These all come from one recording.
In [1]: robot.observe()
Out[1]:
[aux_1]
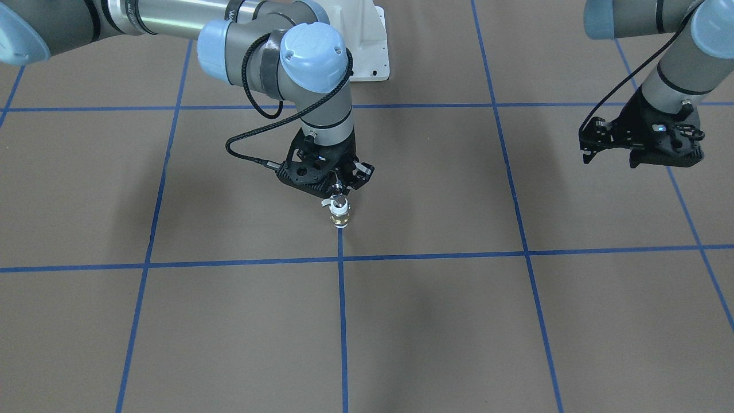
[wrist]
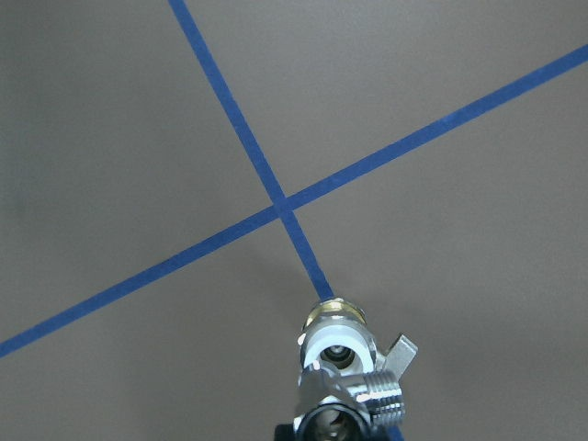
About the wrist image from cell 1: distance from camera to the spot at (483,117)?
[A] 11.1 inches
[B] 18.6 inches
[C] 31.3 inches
[A]
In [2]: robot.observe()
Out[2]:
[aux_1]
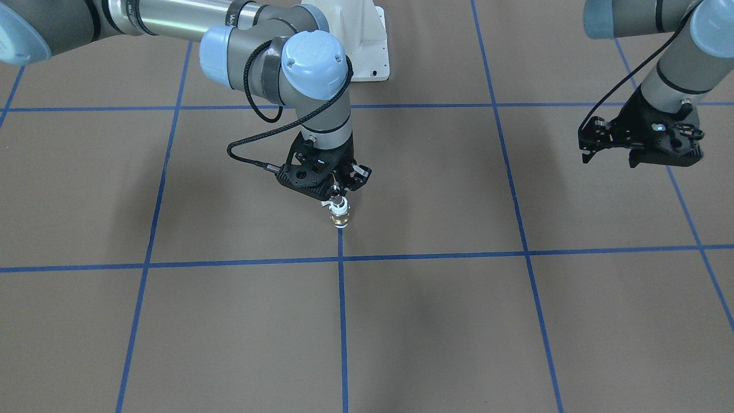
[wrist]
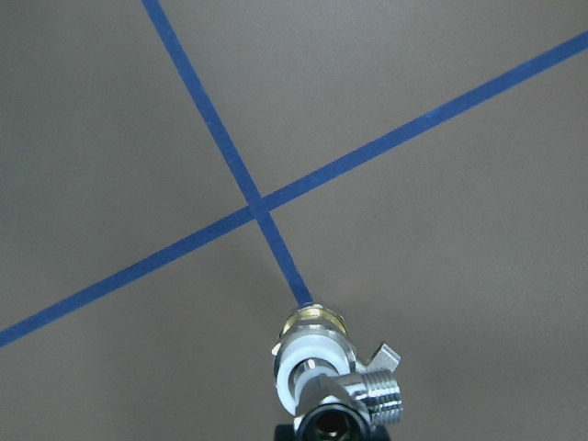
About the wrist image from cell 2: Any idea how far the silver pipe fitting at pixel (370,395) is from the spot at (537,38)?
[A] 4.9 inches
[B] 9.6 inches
[B]
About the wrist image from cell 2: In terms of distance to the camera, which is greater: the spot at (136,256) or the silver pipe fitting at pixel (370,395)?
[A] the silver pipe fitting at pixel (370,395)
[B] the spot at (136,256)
[B]
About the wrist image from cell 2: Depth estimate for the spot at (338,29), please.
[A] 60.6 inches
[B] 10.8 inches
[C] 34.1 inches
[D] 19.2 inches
[B]
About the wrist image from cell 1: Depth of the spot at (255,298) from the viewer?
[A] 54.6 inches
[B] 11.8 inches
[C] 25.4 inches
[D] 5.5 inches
[B]
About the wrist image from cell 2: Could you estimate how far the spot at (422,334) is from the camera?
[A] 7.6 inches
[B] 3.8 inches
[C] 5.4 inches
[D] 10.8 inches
[D]
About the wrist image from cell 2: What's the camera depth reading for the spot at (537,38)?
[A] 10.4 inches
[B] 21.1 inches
[A]
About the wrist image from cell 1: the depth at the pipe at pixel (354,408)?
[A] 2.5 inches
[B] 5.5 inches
[B]
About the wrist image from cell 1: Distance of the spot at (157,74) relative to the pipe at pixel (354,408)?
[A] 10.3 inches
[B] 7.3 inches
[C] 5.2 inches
[A]
